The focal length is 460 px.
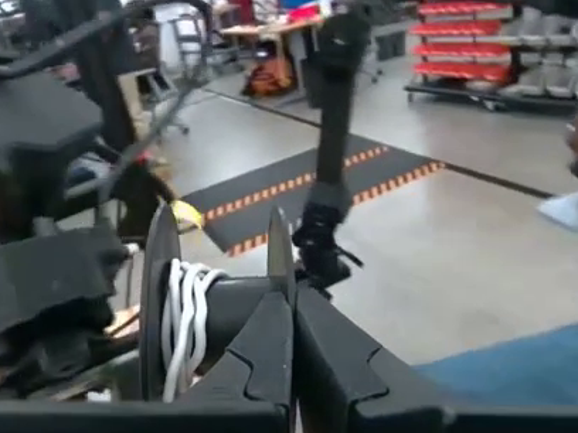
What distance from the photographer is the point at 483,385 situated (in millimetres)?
653

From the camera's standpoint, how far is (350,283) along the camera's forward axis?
78.97 inches

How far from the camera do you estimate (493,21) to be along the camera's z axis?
3507 millimetres

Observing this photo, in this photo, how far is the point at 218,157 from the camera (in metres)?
3.72

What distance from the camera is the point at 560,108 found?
126.60 inches

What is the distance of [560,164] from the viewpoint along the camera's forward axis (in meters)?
2.67

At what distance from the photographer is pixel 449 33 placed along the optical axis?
3819mm

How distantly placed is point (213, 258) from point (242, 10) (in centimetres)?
422.8

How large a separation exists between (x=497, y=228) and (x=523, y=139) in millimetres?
1132

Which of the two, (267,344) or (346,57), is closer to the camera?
(267,344)

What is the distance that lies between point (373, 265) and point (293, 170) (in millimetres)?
1260

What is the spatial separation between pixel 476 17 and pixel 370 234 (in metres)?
2.24

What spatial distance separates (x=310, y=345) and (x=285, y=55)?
5.16 metres

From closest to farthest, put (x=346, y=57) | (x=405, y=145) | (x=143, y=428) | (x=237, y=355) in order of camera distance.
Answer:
1. (x=143, y=428)
2. (x=237, y=355)
3. (x=346, y=57)
4. (x=405, y=145)

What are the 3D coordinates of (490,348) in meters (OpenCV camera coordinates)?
(0.309, 0.205, 0.727)

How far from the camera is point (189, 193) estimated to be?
313.8cm

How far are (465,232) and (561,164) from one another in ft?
2.92

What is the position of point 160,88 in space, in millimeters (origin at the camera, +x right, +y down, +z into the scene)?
(-1229, -1220, 4325)

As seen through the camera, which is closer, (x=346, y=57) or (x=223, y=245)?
(x=346, y=57)

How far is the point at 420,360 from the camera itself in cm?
156.8

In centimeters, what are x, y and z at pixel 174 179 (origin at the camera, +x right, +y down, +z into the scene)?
(-87.2, -28.4, 344.3)

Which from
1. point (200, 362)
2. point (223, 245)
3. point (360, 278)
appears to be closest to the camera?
point (200, 362)

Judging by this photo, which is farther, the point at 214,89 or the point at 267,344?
the point at 214,89
